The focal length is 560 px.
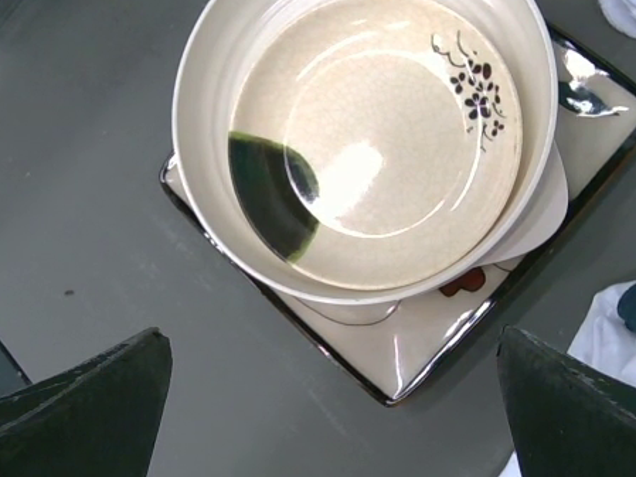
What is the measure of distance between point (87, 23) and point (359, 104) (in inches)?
9.56

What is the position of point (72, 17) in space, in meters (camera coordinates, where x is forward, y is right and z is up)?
(0.427, -0.181, 0.164)

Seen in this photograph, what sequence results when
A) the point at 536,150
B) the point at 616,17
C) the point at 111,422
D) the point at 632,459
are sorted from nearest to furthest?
the point at 632,459, the point at 111,422, the point at 536,150, the point at 616,17

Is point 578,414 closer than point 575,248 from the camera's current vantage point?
Yes

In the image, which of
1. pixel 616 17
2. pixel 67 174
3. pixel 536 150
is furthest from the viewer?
pixel 67 174

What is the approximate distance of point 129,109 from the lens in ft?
1.307

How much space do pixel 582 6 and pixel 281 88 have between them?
0.173 metres

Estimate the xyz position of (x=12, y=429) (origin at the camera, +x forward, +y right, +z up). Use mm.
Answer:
(82, -45, -28)

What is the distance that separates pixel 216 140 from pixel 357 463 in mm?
200

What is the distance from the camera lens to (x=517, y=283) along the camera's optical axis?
0.296 m

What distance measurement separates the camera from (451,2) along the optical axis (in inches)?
11.11

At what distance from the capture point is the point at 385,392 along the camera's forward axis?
0.295 meters

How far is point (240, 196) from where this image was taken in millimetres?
301

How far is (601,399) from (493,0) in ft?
0.769

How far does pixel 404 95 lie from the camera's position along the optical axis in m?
0.292

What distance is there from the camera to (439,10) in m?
0.279

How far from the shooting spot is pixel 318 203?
30.1 cm

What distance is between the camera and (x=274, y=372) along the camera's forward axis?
1.105 feet

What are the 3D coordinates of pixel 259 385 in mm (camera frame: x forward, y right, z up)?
(339, -35, -91)

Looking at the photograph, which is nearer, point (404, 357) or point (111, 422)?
point (111, 422)

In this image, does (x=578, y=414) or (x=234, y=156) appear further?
(x=234, y=156)

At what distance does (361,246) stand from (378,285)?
23 millimetres

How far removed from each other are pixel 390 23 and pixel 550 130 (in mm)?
100
